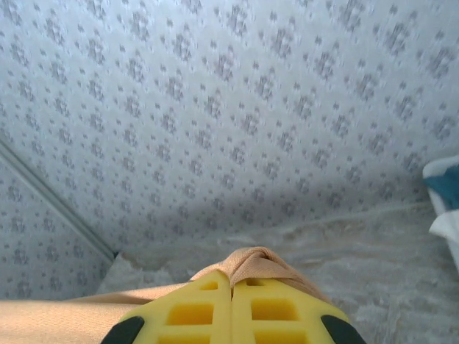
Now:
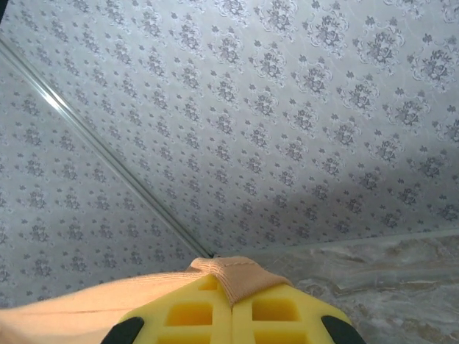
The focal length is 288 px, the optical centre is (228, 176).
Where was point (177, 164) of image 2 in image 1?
[78, 149]
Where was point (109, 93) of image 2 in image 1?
out of view
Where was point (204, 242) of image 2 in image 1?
[107, 239]
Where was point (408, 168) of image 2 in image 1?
[303, 159]
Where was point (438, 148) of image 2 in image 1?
[326, 142]
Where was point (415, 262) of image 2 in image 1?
[307, 244]
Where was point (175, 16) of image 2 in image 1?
out of view
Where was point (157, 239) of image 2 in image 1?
[50, 235]
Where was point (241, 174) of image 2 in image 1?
[150, 162]
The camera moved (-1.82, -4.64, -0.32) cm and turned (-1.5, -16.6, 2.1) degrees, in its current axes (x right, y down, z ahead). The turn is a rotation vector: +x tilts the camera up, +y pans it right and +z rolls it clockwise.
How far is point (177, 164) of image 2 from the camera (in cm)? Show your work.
Match in image 1: (78, 149)
Lens distortion: small
Corrected for the turn = (78, 149) rotated by (1.5, 16.6, -2.1) degrees = (171, 148)
Parallax in y = 148 − 164 = -16 px
Pixels from centre = 148 − 176 = -28 px
Depth = (focal length × move down − pixels from centre × move ahead) ÷ parallax = (288 × (-4.64) − (-28) × (-0.32)) ÷ (-16) = (-1336.32 − 8.96) ÷ (-16) = -1345.28 ÷ (-16) = 84.1 cm
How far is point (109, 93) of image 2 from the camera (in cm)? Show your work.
Match in image 1: out of view, so can't triangulate
Estimated depth ≈ 74.6 cm
